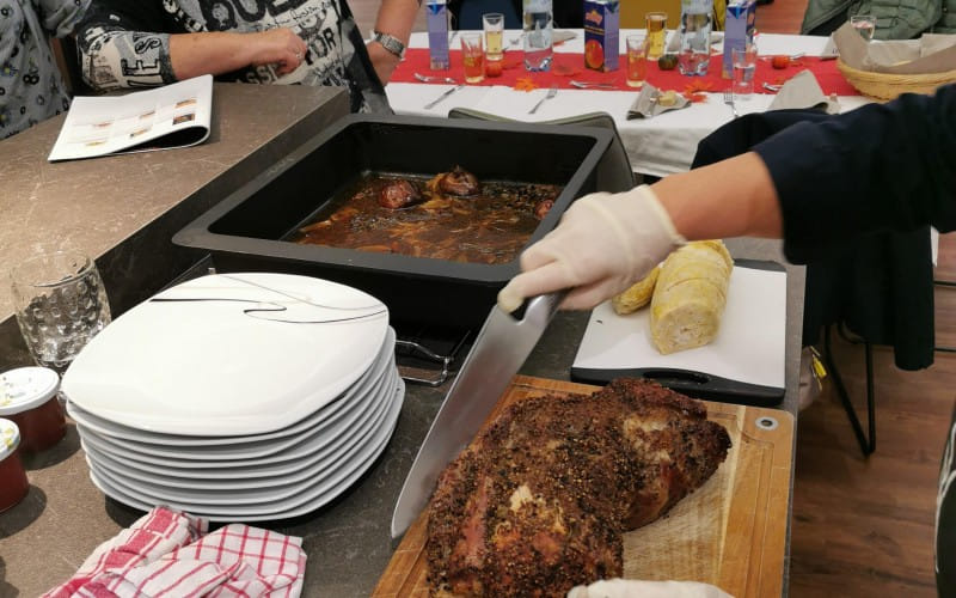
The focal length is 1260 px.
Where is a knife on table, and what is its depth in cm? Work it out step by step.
Location: (473, 398)
Endpoints: (392, 537), (538, 296)
Span in pixels = sqrt((538 - 392)^2 + (537 - 296)^2) = 282 px
Actual span: about 23.2 cm
Depth = focal length * actual span / span in pixels = 1260 * 23.2 / 282 = 103.7 cm
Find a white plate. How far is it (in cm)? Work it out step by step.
Location: (244, 439)
Endpoints: (86, 427), (380, 379)
Span in pixels = sqrt((380 - 86)^2 + (427 - 379)^2) = 298 px
Actual span: about 24.0 cm
Depth = focal length * actual span / span in pixels = 1260 * 24.0 / 298 = 101.5 cm
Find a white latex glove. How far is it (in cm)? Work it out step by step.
Location: (596, 250)
Endpoints: (498, 300), (666, 212)
Span in pixels = sqrt((666 - 498)^2 + (300 - 212)^2) = 190 px
Actual span: about 15.5 cm
Depth = focal length * actual span / span in pixels = 1260 * 15.5 / 190 = 102.8 cm
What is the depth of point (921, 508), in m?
1.824
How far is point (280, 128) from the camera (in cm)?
159.3
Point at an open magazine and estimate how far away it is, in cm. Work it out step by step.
Location: (136, 121)
Endpoints: (56, 139), (212, 104)
Span in pixels = sqrt((212 - 56)^2 + (139 - 104)^2) = 160 px
Actual span: about 19.9 cm
Depth = focal length * actual span / span in pixels = 1260 * 19.9 / 160 = 156.7 cm
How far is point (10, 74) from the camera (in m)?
1.746
